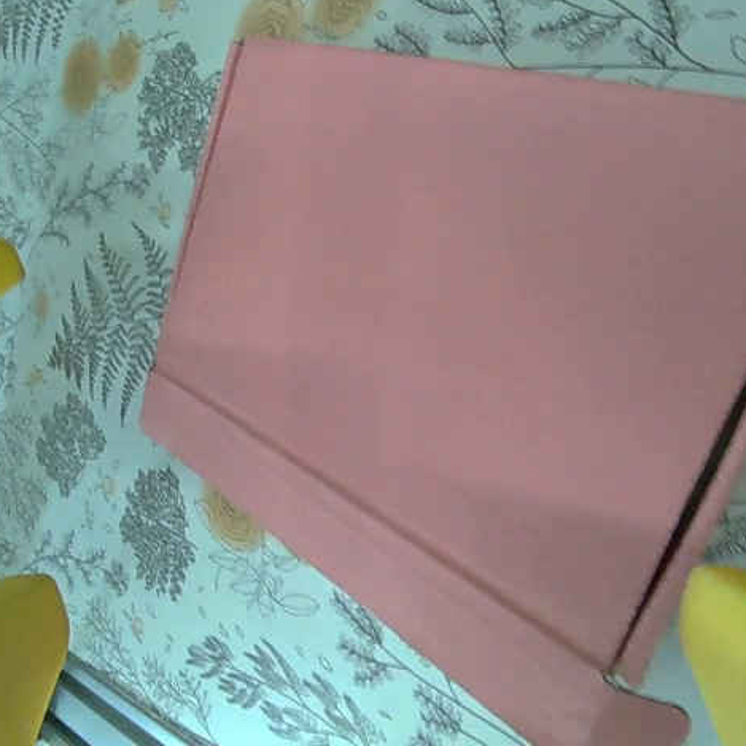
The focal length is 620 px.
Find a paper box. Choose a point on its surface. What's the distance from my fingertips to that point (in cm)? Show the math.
Where the fingertips would meet: at (373, 600), depth ≈ 9.3 cm
Paper box: at (490, 317), depth ≈ 16.2 cm
Ahead = object depth - fingertip depth = 16.2 - 9.3 = 6.9 cm
Right of the fingertips ≈ 3.1 cm
Down from the fingertips ≈ -4.8 cm
Total distance = √(ahead² + right² + down²) = √(6.9² + 3.1² + (-4.8)²) = 9.0 cm
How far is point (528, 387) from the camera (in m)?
0.156
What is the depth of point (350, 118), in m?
0.191
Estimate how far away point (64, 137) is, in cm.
35.1
